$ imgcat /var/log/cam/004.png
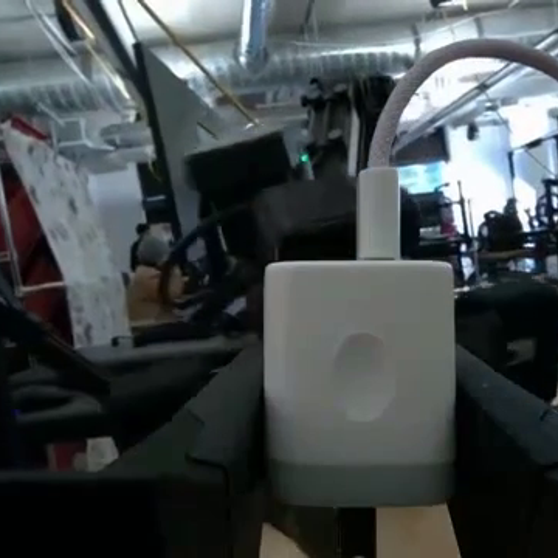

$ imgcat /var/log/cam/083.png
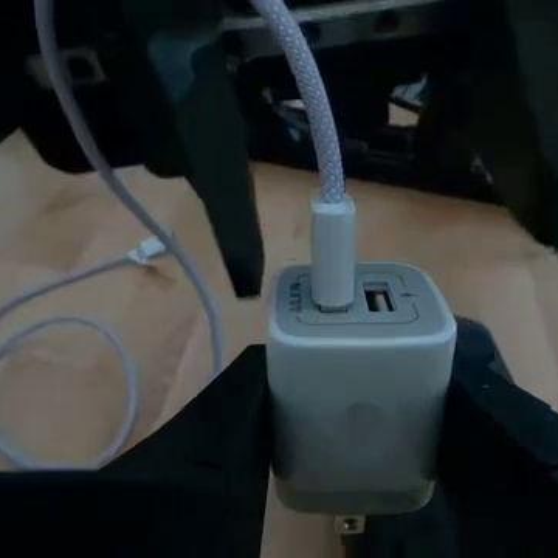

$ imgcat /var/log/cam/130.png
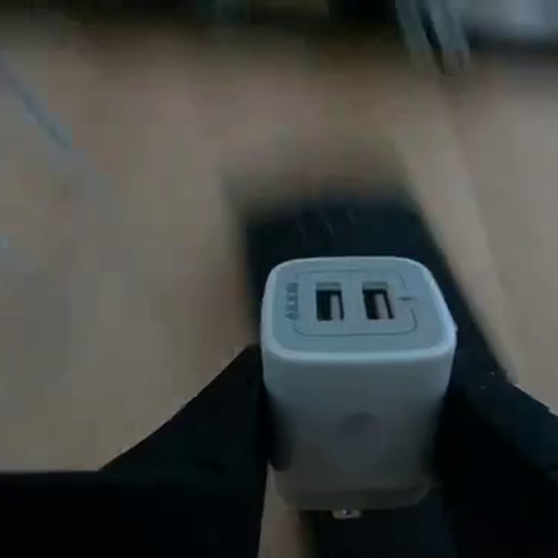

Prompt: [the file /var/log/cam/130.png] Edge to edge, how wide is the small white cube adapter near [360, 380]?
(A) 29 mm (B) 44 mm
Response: A

